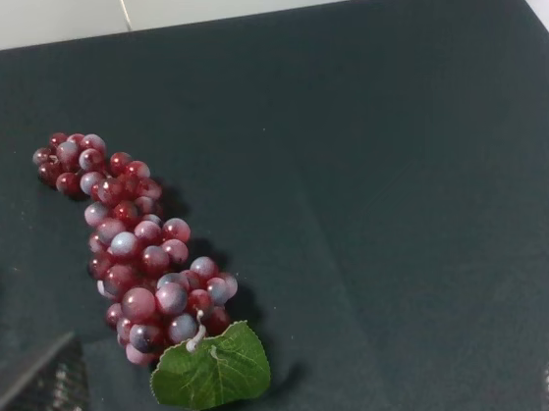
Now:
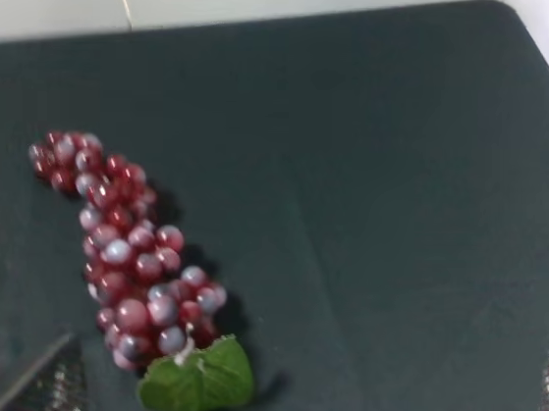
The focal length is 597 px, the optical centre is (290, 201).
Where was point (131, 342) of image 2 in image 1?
[140, 332]
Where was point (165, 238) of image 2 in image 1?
[171, 229]
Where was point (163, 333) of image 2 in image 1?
[173, 322]
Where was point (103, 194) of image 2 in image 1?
[107, 189]
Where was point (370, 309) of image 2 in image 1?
[387, 292]
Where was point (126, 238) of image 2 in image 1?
[131, 231]
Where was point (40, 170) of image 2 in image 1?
[44, 173]
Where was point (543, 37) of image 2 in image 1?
[547, 14]
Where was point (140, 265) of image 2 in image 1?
[147, 256]
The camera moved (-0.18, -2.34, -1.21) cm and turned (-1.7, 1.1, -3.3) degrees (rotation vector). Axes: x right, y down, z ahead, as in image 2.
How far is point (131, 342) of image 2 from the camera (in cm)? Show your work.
Match in image 1: (140, 332)
Lens distortion: small
Corrected for the turn = (140, 332) rotated by (1.7, -1.1, 3.3) degrees = (122, 305)
Parallax in y = 305 - 342 = -37 px
Pixels from centre = 305 - 201 = 104 px
Depth = (focal length · move down - pixels from centre · move ahead) / parallax = (597 · (-2.34) - 104 · (-1.21)) / (-37) = (-1396.98 - (-125.84)) / (-37) = -1271.14 / (-37) = 34.4 cm
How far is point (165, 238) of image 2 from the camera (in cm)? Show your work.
Match in image 1: (171, 229)
Lens distortion: small
Corrected for the turn = (171, 229) rotated by (1.7, -1.1, 3.3) degrees = (158, 204)
Parallax in y = 204 - 238 = -34 px
Pixels from centre = 204 - 201 = 3 px
Depth = (focal length · move down - pixels from centre · move ahead) / parallax = (597 · (-2.34) - 3 · (-1.21)) / (-34) = (-1396.98 - (-3.63)) / (-34) = -1393.35 / (-34) = 41.0 cm
